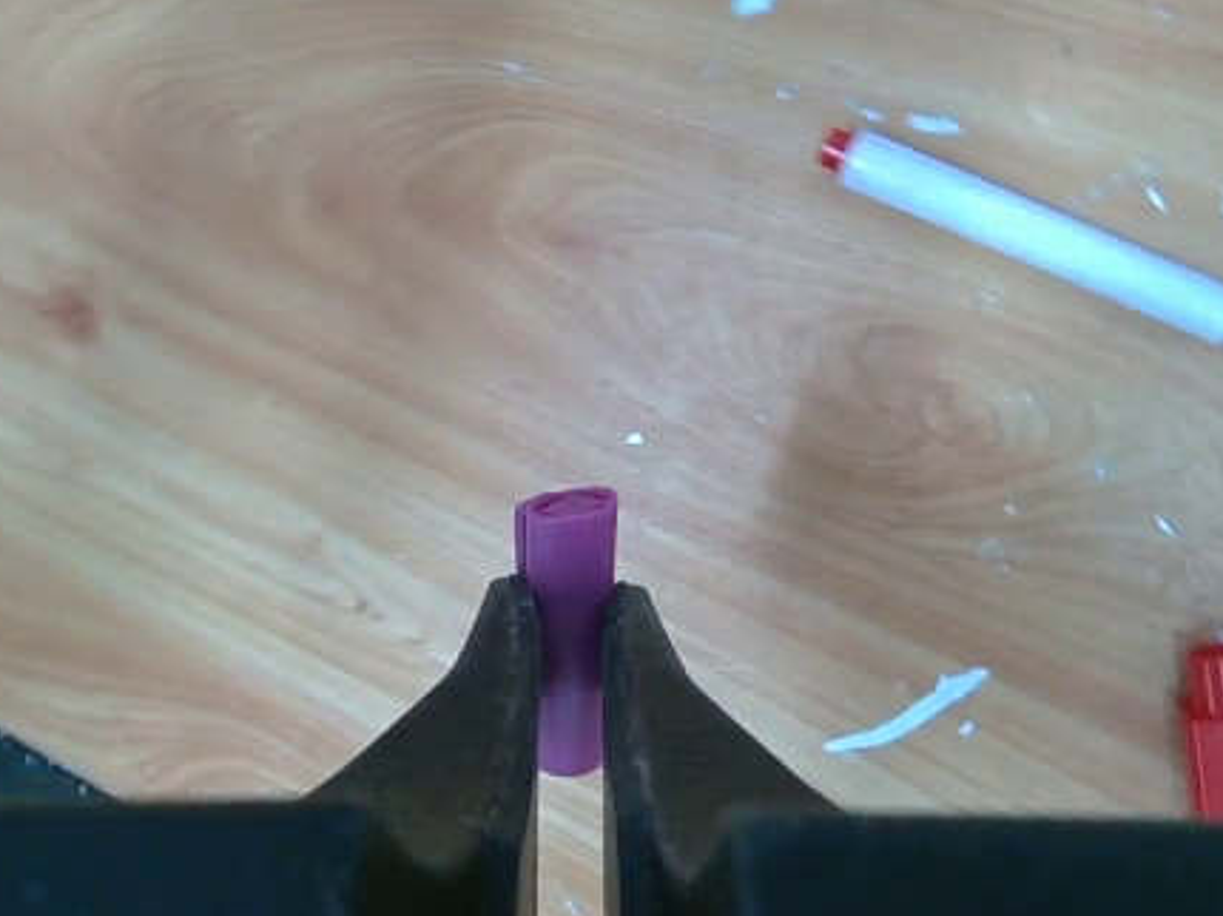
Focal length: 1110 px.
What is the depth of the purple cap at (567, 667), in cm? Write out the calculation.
Actual size ~ 3.5 cm
Opposite edges: (567, 490), (567, 775)
Apparent size = 775 - 490 = 285 px
Depth = focal length * actual size / apparent size = 1110 * 3.5 / 285 = 13.6 cm
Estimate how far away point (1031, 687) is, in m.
0.198
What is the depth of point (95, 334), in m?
0.262
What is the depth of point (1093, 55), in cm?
18.0
